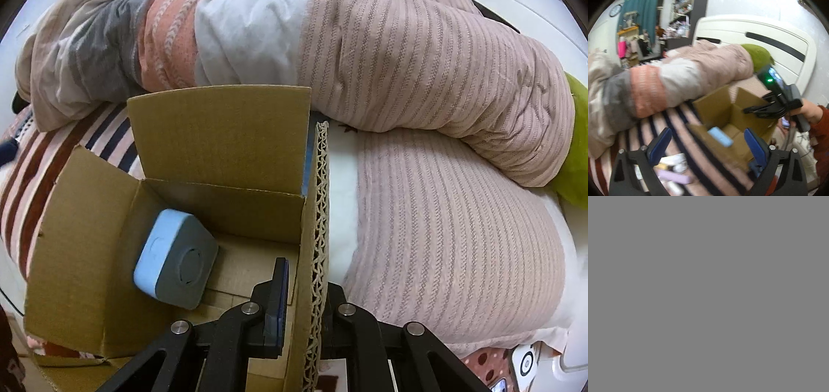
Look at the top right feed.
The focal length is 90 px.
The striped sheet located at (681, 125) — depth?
About 35.5 cm.
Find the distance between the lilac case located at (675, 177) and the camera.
It's 17.2 cm away.
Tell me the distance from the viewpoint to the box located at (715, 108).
The box located at (715, 108) sits about 26.8 cm away.
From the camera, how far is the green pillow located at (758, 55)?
It's roughly 49.4 cm from the lens.
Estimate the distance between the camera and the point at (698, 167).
23.4 cm.
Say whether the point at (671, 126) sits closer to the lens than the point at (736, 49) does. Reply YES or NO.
YES
